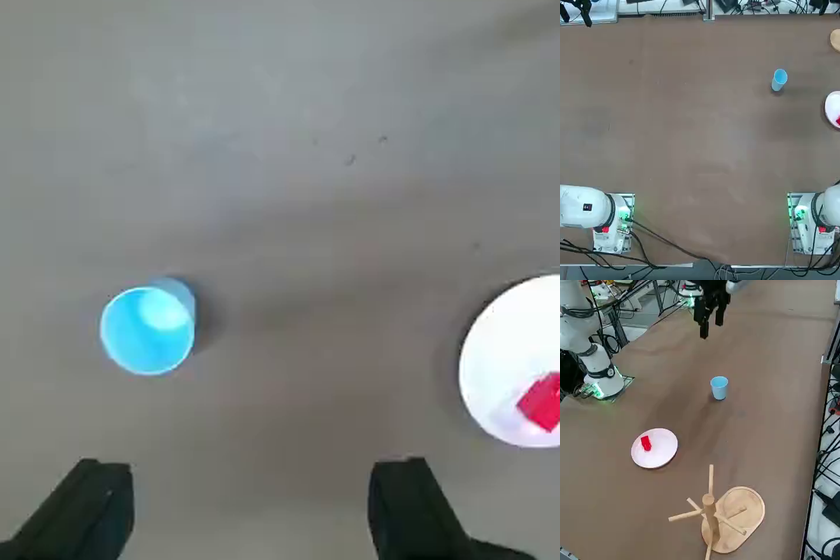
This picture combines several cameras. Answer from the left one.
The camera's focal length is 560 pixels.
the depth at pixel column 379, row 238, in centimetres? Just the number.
52.8

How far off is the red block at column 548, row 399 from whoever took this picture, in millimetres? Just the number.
549

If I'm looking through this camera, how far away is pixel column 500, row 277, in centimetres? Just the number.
53.9

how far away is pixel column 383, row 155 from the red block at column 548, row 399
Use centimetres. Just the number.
29.5

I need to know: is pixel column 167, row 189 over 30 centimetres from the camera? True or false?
True.

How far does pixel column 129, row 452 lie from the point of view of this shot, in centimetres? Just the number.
57.9

